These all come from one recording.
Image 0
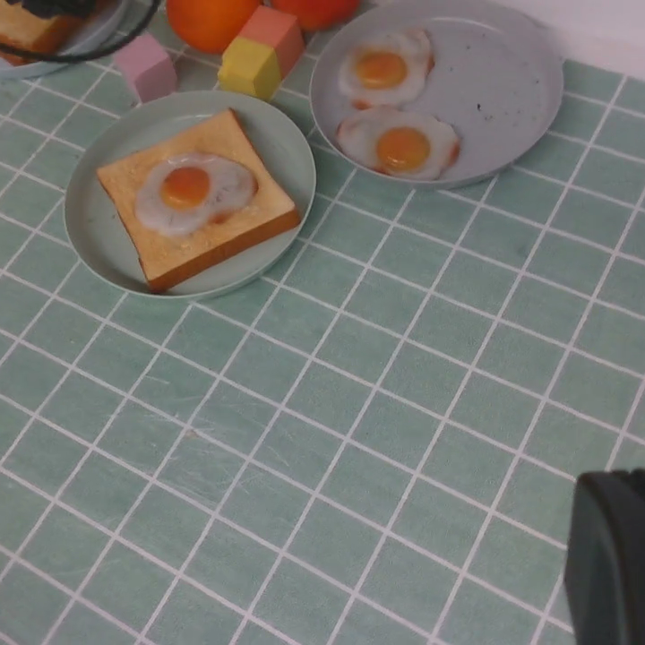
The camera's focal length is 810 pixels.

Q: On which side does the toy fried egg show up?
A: Left.
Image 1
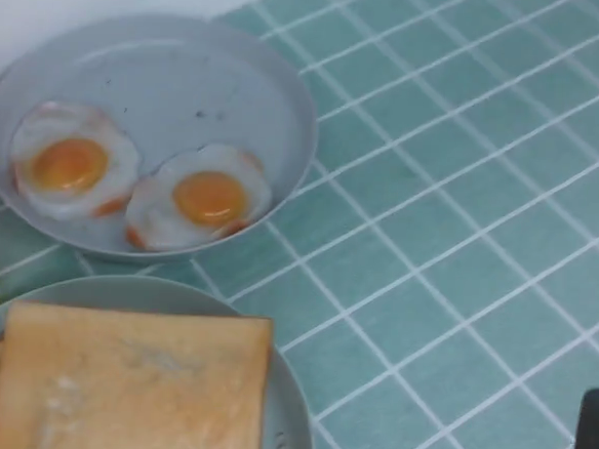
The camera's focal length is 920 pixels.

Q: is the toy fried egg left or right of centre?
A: Left.
